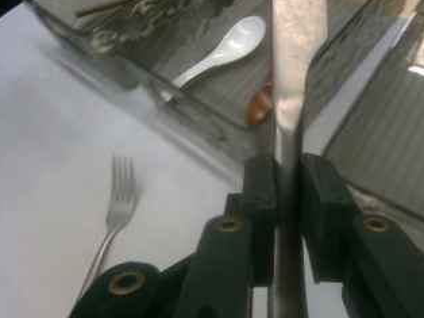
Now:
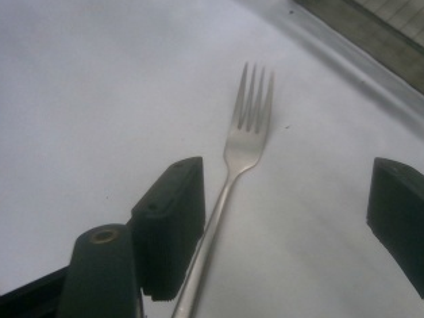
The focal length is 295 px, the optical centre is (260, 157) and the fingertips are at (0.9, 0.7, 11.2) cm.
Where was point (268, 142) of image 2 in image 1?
[137, 206]
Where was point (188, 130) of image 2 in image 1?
[82, 206]
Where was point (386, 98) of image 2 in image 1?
[216, 166]
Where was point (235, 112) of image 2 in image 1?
[112, 190]
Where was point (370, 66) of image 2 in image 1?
[206, 146]
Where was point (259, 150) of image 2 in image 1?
[130, 213]
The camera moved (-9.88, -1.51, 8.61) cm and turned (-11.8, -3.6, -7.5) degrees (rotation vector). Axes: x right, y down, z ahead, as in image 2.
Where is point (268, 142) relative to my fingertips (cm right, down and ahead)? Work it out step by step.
In image 1: (137, 206)
Lens distortion: small
Corrected for the turn = (137, 206) rotated by (11.8, 3.6, 7.5) degrees = (158, 130)
Shift in x = 158 - 268 = -110 px
Pixels from centre = 158 - 260 = -102 px
Depth = (focal length * move right - pixels from centre * move ahead) / shift = (295 * (-9.88) - (-102) * 8.61) / (-110) = (-2914.6 - (-878.22)) / (-110) = -2036.38 / (-110) = 18.5 cm
Right of the camera = (x - centre x) * depth / focal length = (268 - 260) * 18.5 / 295 = 0.5 cm
Down from the camera = (y - centre y) * depth / focal length = (142 - 157) * 18.5 / 295 = -0.9 cm
Offset = (right, down, depth) - fingertips = (0.5, -0.9, 18.5) - (0.9, 0.7, 11.2) = (-0.4, -1.6, 7.3) cm
Between the fingers? no
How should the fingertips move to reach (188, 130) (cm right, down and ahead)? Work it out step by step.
In image 1: (82, 206)
Lens distortion: small
Corrected for the turn = (82, 206) rotated by (11.8, 3.6, 7.5) degrees = (106, 123)
Shift in x = 106 - 188 = -82 px
Pixels from centre = 106 - 260 = -154 px
Depth = (focal length * move right - pixels from centre * move ahead) / shift = (295 * (-9.88) - (-154) * 8.61) / (-82) = (-2914.6 - (-1325.94)) / (-82) = -1588.66 / (-82) = 19.4 cm
Right of the camera = (x - centre x) * depth / focal length = (188 - 260) * 19.4 / 295 = -4.7 cm
Down from the camera = (y - centre y) * depth / focal length = (130 - 157) * 19.4 / 295 = -1.8 cm
Offset = (right, down, depth) - fingertips = (-4.7, -1.8, 19.4) - (0.9, 0.7, 11.2) = (-5.6, -2.5, 8.2) cm
Between the fingers? no
